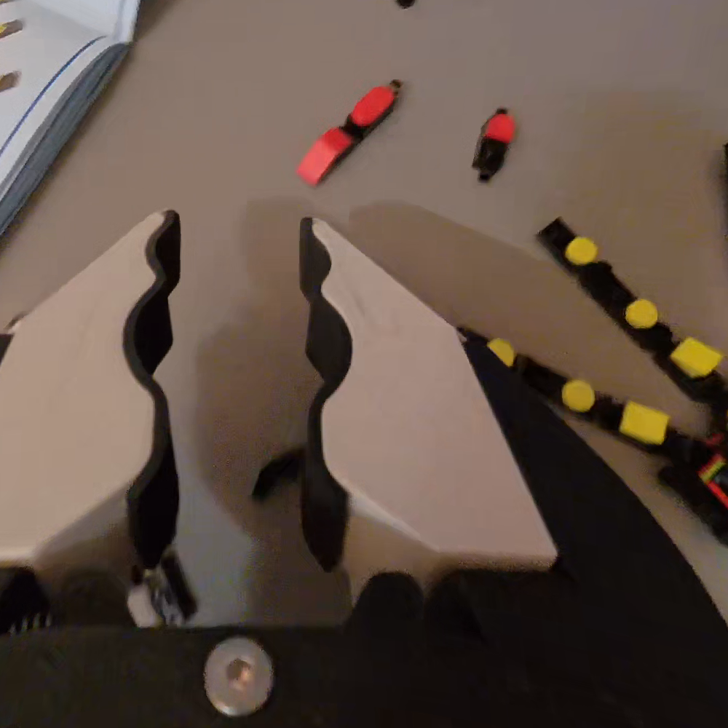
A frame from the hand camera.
Prompt: Depth reading at the point at (448, 274)? Give it in cm.
Response: 18.8 centimetres

Prompt: Let me know the depth of the point at (266, 225). Give it in cm.
Response: 17.9 centimetres

Prompt: what is distance of the point at (676, 26) to the camera
Give it in cm.
Response: 22.4 centimetres

Prompt: How much further from the camera does the point at (685, 446) appear to be than the point at (9, 198)? Give it in cm.
Response: 2.8 centimetres

Prompt: What distance separates the point at (464, 145) from the camera? Give it in cm.
Response: 19.8 centimetres

